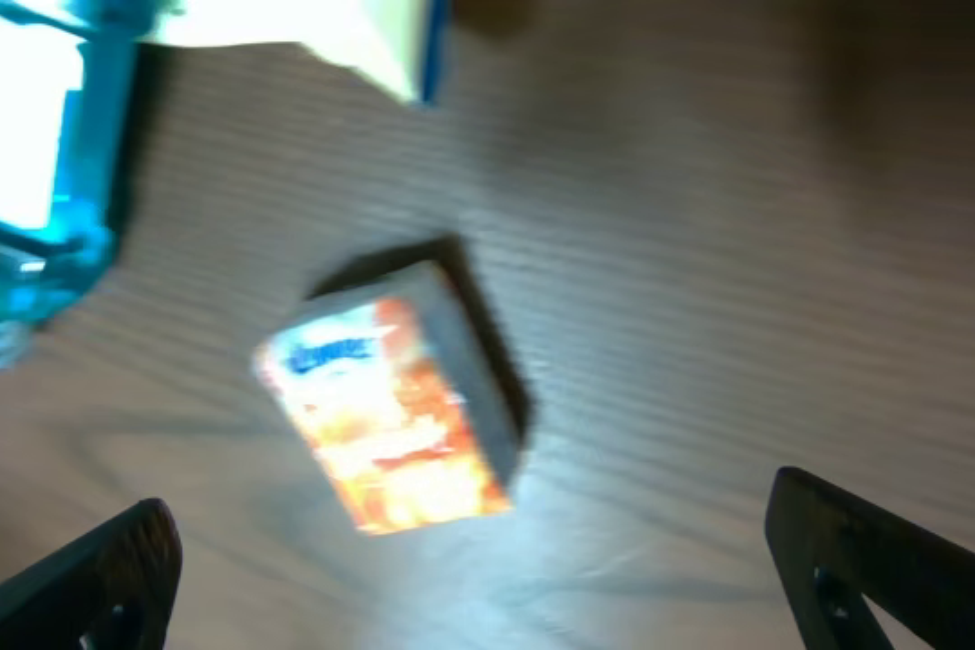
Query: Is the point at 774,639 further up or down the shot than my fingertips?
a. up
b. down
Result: b
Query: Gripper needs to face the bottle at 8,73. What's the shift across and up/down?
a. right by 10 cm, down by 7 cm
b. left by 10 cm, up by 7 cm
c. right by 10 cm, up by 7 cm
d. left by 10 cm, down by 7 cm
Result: b
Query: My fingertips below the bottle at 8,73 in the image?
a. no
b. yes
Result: b
